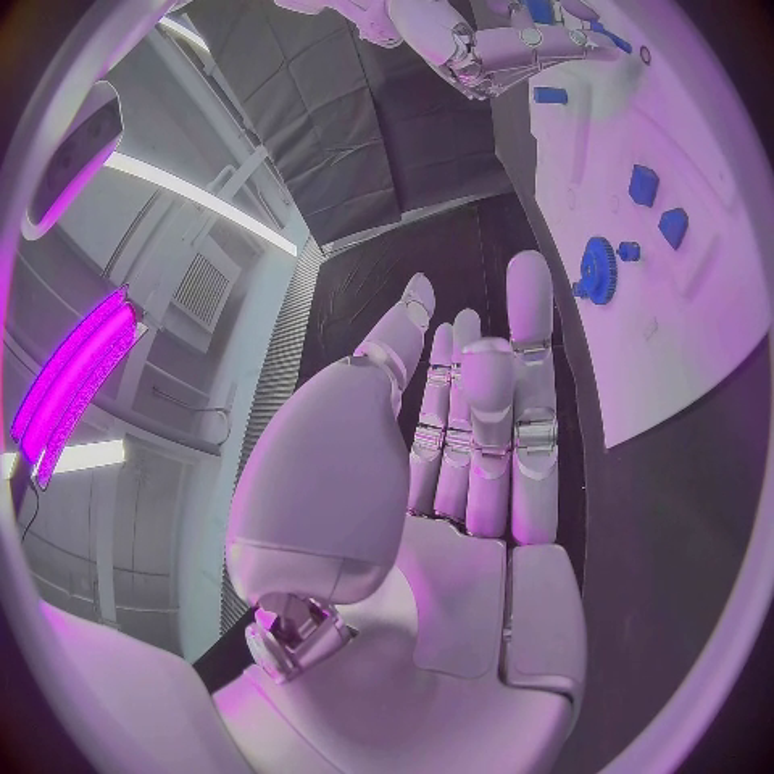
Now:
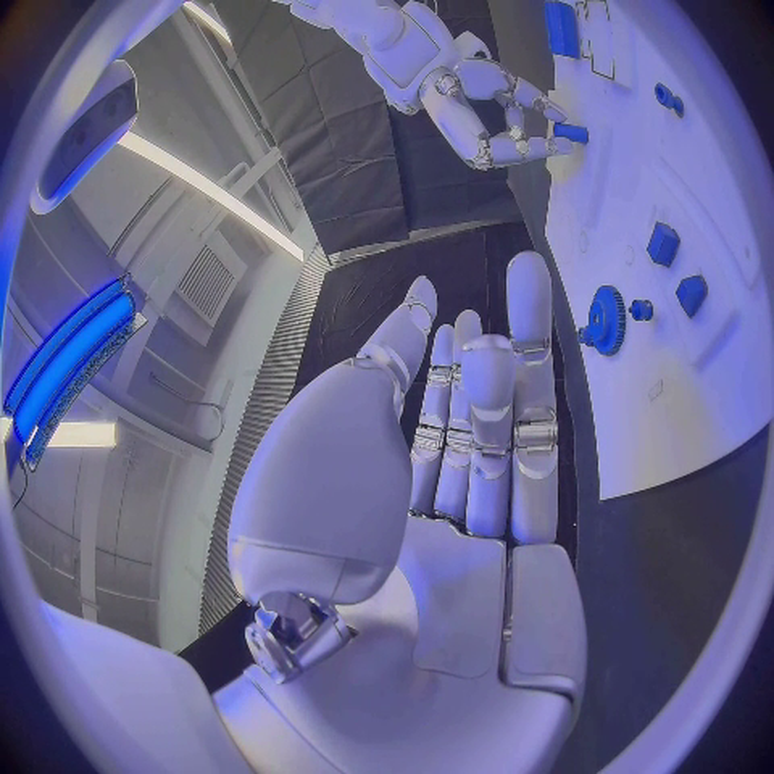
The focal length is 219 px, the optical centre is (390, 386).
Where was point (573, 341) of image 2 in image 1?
[569, 299]
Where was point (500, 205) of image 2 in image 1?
[491, 178]
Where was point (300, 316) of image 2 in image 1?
[298, 311]
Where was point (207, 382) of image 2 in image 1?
[210, 388]
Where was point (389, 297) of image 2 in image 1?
[385, 281]
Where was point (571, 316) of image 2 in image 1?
[565, 273]
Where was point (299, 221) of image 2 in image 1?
[289, 217]
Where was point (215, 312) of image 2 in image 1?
[213, 317]
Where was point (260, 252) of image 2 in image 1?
[252, 252]
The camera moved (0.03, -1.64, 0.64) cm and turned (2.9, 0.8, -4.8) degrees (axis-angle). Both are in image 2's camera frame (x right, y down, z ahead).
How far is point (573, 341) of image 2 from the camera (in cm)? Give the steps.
Same point in image 1: (569, 299)
Lens distortion: too large to triangulate
Depth by eye: about 26.7 cm
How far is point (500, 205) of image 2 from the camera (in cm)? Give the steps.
Same point in image 1: (491, 178)
Lens distortion: too large to triangulate
Depth by eye: about 103.5 cm
